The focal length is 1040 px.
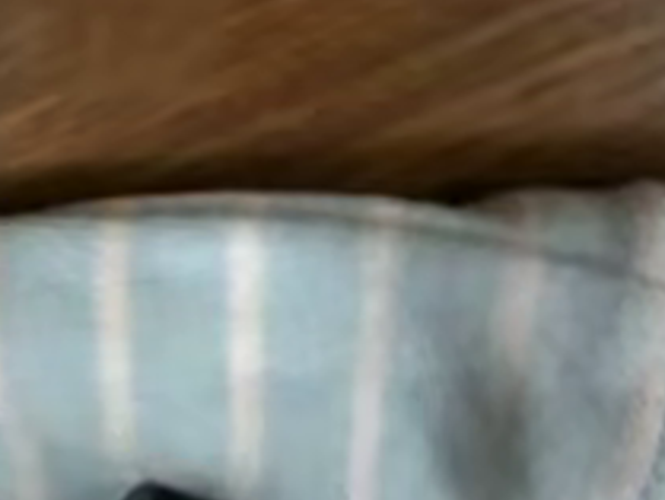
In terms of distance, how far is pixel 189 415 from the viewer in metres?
0.087

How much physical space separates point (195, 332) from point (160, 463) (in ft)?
0.044

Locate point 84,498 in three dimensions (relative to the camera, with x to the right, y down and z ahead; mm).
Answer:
(-22, 22, 91)

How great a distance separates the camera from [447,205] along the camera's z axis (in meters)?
0.087

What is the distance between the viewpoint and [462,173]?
0.281ft

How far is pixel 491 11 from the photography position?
80 millimetres

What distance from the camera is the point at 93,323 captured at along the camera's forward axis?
82 mm

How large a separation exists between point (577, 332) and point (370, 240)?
18 mm

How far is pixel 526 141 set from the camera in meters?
0.085

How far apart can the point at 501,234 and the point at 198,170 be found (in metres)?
0.024

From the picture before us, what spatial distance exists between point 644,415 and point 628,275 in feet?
0.039

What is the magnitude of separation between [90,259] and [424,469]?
0.033m

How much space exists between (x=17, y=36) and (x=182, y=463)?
0.126ft

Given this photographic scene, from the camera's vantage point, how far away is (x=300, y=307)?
0.083 metres

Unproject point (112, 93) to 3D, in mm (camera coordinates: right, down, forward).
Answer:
(-17, -12, 80)

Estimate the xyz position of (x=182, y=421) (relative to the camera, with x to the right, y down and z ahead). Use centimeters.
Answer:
(-1.3, 1.4, 8.7)

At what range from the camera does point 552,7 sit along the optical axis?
8.0 cm

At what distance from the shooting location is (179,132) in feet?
0.268
